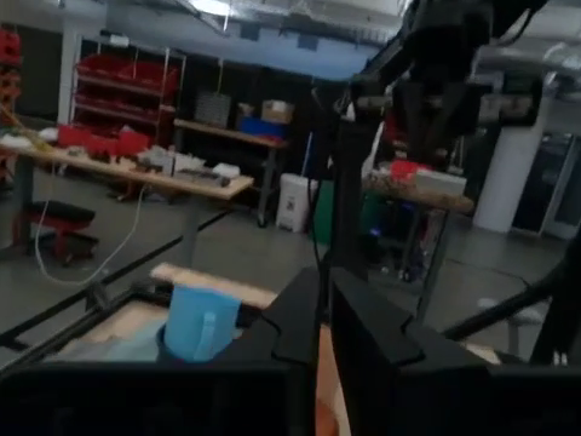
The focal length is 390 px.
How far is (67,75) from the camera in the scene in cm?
505.0

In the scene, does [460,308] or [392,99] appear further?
[460,308]

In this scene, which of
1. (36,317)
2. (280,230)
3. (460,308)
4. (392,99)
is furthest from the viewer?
(280,230)

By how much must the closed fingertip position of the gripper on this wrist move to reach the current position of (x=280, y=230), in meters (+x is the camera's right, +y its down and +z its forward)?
(-0.135, 0.134, 4.639)

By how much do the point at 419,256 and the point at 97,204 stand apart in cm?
333.8

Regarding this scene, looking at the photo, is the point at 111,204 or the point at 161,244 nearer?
the point at 161,244

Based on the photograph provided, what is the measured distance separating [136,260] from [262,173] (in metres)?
2.144

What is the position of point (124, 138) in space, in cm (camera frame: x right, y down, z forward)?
(-113.7, -54.1, 268.0)

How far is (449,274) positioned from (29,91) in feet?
17.576

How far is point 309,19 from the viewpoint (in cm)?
479.6

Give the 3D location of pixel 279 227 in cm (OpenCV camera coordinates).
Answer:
(-14.3, 11.3, 487.7)

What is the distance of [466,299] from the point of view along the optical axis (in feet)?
11.158

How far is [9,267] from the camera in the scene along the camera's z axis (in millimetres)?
2553

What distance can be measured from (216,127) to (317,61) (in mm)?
1577

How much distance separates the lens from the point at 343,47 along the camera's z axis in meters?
4.988

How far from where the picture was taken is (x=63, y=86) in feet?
16.675

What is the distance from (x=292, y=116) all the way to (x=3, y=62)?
2.878 metres

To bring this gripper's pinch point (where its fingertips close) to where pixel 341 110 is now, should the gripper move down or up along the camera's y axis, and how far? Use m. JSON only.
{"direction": "up", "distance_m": 0.196}

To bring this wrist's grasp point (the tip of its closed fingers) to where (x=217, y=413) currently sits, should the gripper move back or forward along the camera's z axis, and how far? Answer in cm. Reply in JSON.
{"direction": "back", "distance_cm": 7.4}

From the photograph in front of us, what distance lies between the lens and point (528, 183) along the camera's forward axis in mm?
5296

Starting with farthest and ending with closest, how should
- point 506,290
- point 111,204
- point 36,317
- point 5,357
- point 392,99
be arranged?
point 111,204 → point 506,290 → point 36,317 → point 5,357 → point 392,99

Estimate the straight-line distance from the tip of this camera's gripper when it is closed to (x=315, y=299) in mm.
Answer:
27

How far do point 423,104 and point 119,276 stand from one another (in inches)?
108.38

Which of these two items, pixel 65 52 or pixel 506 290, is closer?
pixel 506 290

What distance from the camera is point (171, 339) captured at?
463 mm

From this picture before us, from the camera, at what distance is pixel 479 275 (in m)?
4.148

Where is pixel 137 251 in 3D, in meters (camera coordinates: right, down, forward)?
(-1.259, 0.274, 3.222)
